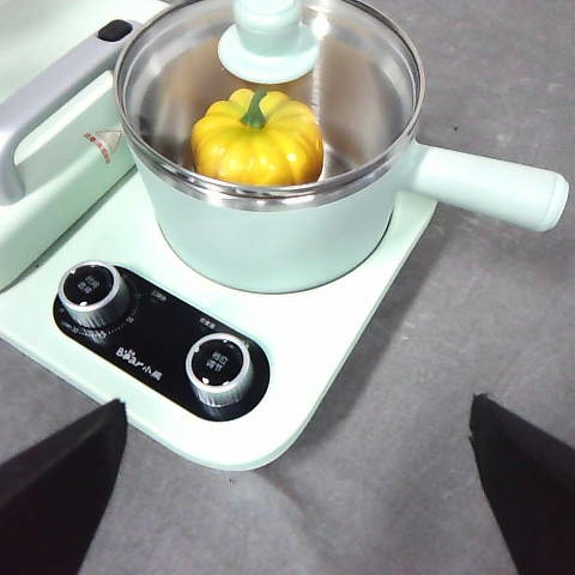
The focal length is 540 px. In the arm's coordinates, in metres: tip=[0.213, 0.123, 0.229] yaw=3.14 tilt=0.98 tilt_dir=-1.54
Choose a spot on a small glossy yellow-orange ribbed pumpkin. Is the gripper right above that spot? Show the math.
Small glossy yellow-orange ribbed pumpkin: at (258, 137)
Spot straight below the gripper: (313, 562)
Gap right in the picture ≈ -0.028 m
Gap up in the picture ≈ 0.204 m
Picture right, in the arm's axes = (cos(yaw), sin(yaw)) = (cos(3.14), sin(3.14)) = (-1.000, 0.002)
Picture up, in the arm's axes = (-sin(yaw), cos(yaw)) = (-0.002, -1.000)
Move = gap right × picture right + gap up × picture up = -0.028 × (-1.000, 0.002) + 0.204 × (-0.002, -1.000) = (0.028, -0.204) m
Target = tip + move = (0.213, 0.123) + (0.028, -0.204) = (0.241, -0.081) m
Distance to move = √(0.028² + (-0.204)²) = 0.206 m
Lined up (within 0.02 m)? 0.206 ≥ 0.02, so no
